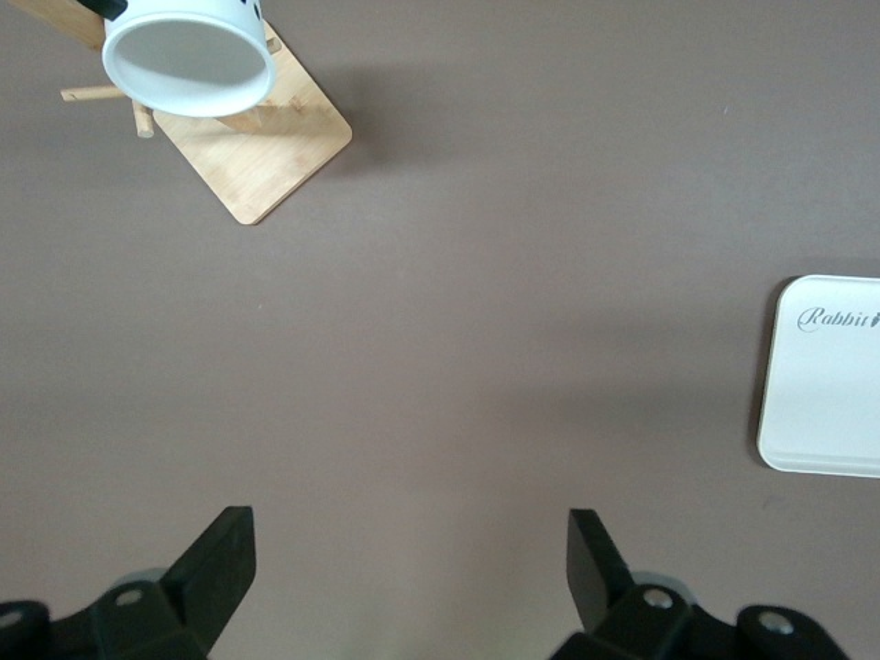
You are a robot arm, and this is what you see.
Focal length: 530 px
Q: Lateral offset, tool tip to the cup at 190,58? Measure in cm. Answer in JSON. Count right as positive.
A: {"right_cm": -14.5}
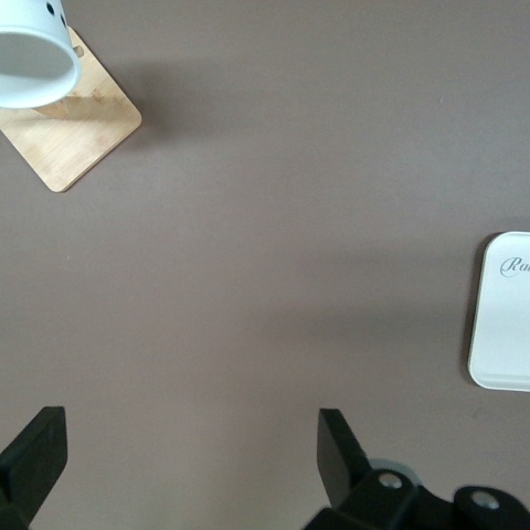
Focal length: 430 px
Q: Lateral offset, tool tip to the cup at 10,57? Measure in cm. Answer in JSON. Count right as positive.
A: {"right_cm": -14.4}
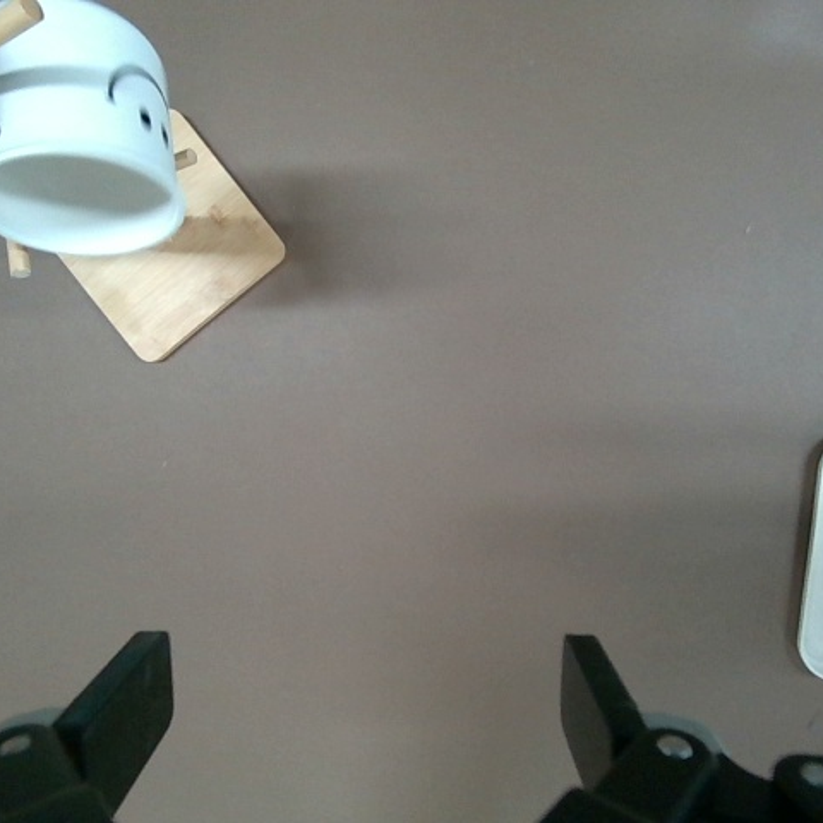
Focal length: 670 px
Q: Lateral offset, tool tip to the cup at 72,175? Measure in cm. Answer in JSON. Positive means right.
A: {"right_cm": -14.8}
